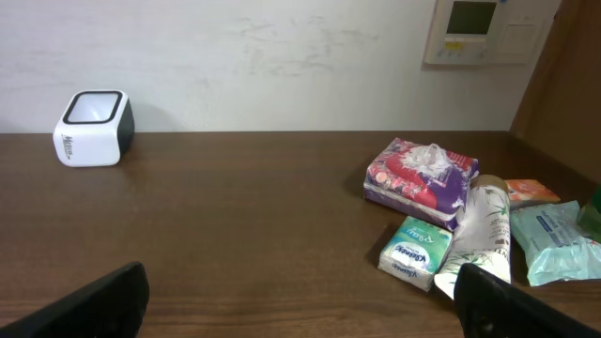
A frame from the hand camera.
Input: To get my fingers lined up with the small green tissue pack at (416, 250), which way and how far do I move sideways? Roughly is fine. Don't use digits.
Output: Right: twelve centimetres.
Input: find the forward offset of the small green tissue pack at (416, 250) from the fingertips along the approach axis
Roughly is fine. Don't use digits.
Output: Eighteen centimetres.
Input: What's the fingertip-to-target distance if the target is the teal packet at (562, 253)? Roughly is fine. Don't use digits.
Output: Thirty-four centimetres.
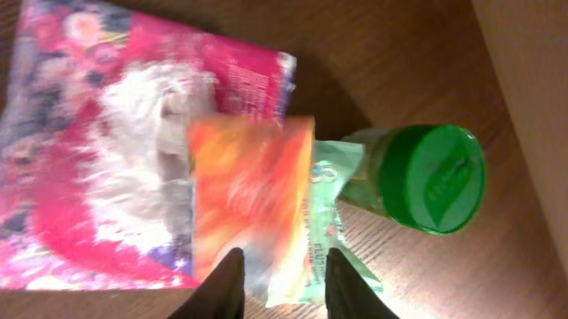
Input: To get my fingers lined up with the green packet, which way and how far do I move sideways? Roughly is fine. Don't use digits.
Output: Right: four centimetres.
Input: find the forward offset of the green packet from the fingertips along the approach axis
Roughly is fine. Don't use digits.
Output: Nine centimetres.
